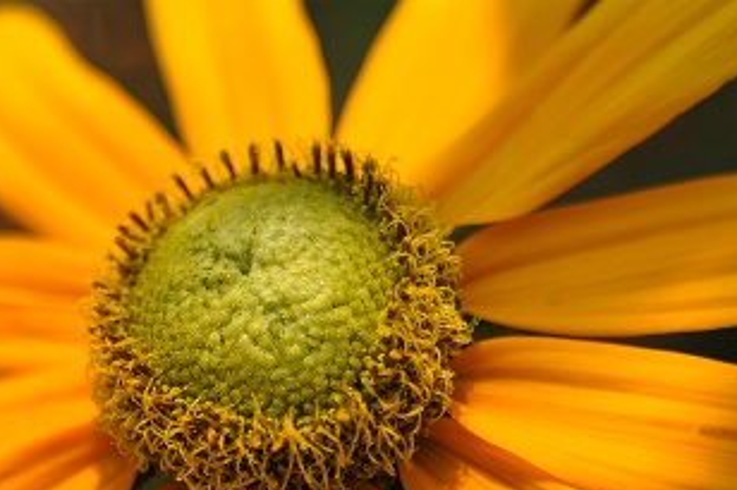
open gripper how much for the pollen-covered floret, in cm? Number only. 2.0
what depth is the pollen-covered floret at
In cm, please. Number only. 10.6
